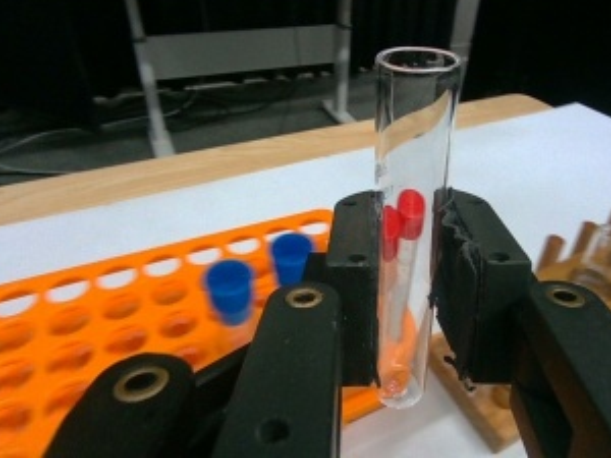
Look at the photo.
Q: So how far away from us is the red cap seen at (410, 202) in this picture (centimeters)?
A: Approximately 7.8 centimeters
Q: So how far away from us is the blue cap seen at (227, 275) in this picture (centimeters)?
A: Approximately 14.7 centimeters
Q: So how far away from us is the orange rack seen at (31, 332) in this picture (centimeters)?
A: Approximately 20.1 centimeters
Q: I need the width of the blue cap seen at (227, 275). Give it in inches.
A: Approximately 0.5 inches
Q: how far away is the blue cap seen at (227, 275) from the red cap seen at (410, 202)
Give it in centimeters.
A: Approximately 9.1 centimeters
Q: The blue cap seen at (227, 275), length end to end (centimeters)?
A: Approximately 2.2 centimeters
